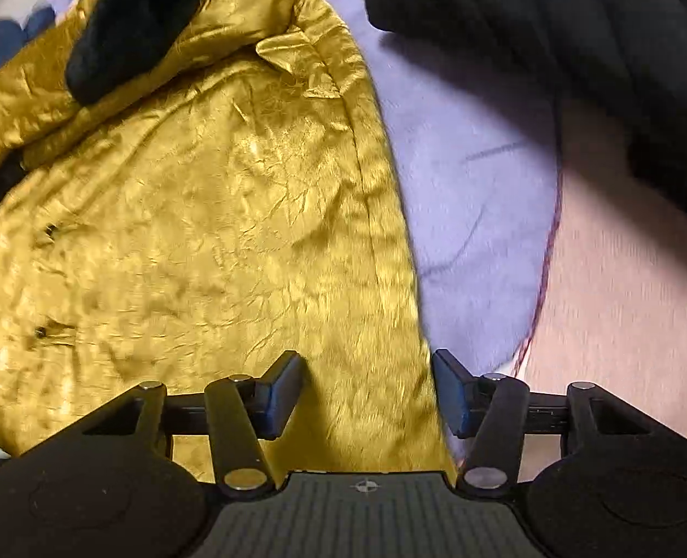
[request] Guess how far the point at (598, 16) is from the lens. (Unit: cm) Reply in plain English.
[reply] Looks like 10.1 cm.
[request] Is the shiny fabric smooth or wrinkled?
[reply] It is wrinkled.
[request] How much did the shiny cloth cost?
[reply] The photo can't tell that.
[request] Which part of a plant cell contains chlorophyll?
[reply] Chlorophyll is found in the chloroplasts.
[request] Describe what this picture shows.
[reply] A black gripper is positioned over a shiny gold piece of fabric, with lavender and pinkish cloth beside it and dark material at the top.
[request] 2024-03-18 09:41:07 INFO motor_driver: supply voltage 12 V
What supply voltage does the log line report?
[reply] The log line reports a supply voltage of 12 V.
